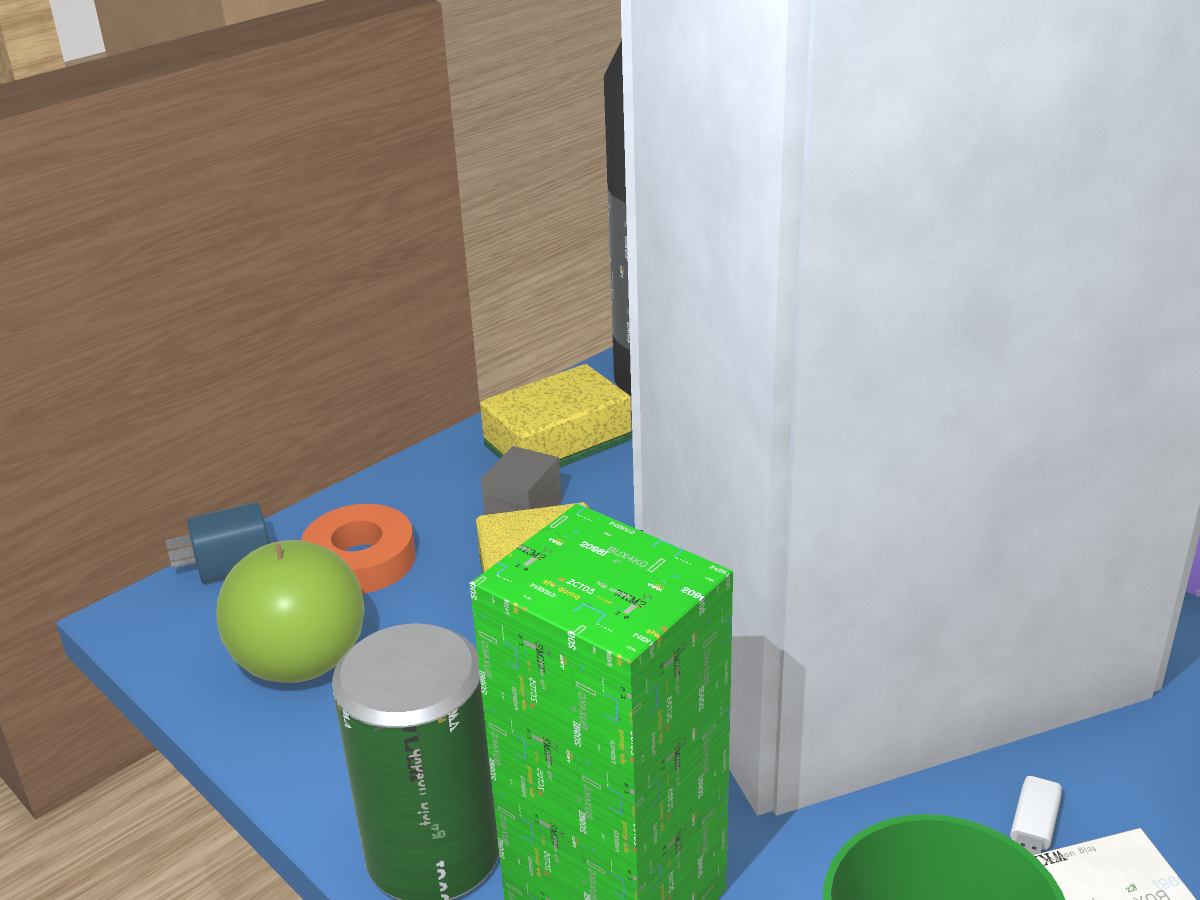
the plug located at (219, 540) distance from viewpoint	0.850 m
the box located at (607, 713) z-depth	0.533 m
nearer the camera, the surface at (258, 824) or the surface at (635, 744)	the surface at (635, 744)
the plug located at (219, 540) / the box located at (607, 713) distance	0.397 m
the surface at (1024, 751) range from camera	0.724 m
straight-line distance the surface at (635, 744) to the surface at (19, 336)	1.322 m
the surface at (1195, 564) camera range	0.814 m
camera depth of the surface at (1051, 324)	0.589 m
